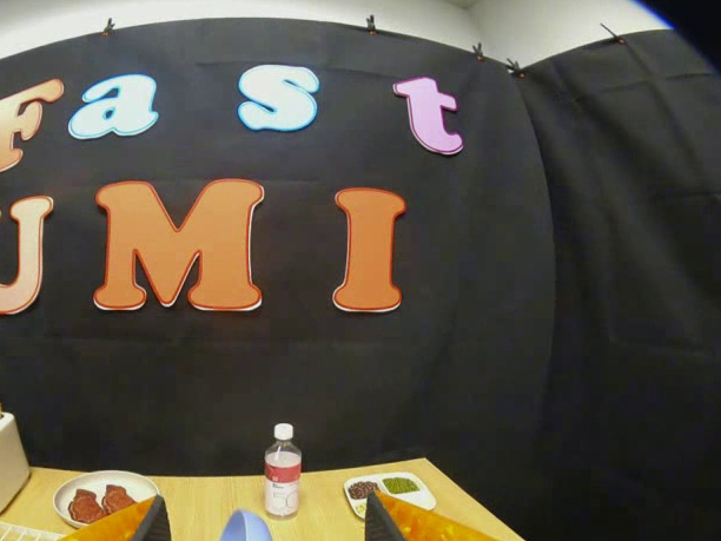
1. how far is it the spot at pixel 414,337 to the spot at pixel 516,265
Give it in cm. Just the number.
33.4
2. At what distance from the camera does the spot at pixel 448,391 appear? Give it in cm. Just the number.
85.0
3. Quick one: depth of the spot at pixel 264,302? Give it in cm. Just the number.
73.7
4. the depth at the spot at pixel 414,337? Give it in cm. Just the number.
82.9
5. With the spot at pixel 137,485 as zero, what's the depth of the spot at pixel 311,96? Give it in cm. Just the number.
33.1
